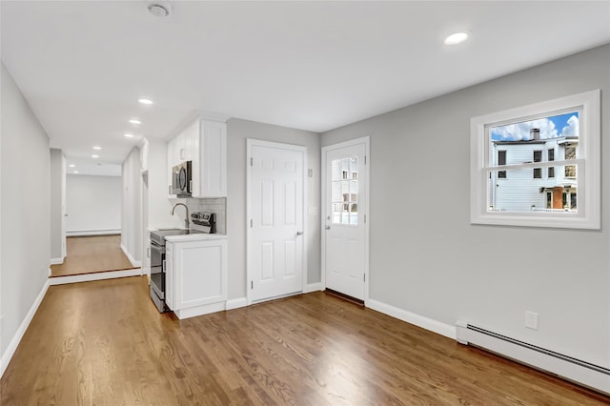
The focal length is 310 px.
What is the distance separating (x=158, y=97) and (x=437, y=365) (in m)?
3.63

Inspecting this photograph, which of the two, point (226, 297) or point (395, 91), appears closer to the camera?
point (395, 91)

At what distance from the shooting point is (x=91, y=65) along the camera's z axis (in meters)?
2.45

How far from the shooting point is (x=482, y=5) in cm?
174

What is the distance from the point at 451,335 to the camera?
3045 millimetres

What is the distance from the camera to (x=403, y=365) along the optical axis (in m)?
2.54

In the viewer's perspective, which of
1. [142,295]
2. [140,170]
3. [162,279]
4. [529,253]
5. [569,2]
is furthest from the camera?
[140,170]

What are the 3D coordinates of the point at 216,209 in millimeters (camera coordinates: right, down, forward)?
(-1205, 85, 4230)

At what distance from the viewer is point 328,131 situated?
4645 mm

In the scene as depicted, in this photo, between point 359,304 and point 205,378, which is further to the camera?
point 359,304

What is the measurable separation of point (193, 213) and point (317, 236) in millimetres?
2014

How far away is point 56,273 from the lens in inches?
215

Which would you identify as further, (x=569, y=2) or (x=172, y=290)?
(x=172, y=290)

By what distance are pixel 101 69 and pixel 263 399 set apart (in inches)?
111

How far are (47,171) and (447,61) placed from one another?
598cm

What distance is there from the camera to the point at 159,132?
4.83 meters

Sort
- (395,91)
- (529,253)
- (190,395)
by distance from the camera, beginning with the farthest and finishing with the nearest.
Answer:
(395,91) → (529,253) → (190,395)

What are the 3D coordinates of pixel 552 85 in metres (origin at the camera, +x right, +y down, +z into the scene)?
(1.94, -0.92, 2.43)

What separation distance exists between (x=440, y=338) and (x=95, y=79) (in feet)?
13.2

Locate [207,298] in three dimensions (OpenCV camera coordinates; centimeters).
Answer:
(-118, 115, 372)

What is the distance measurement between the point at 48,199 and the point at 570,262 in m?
6.85

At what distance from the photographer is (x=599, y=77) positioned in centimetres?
219

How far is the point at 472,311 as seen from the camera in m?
2.91
